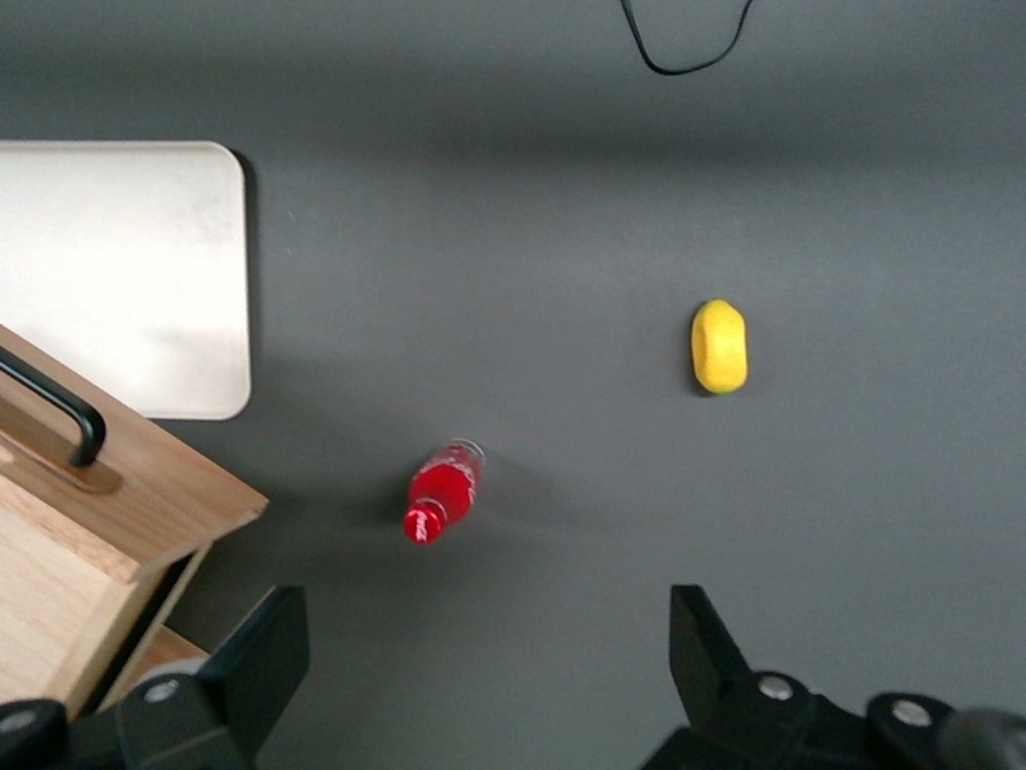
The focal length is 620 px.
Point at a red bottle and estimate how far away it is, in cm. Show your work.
Pixel: (443, 494)
Endpoints: (411, 483), (473, 501)
Apparent size = √((473 − 411)² + (501 − 483)²) = 65 px
Physical size ≈ 5.2 cm
Depth = focal length × physical size ÷ apparent size = 620 × 5.2 ÷ 65 = 49.6 cm
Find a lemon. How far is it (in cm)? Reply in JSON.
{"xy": [719, 345], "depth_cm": 54.9}
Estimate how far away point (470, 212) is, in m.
0.595
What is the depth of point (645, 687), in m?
0.638
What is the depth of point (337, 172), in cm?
59.6
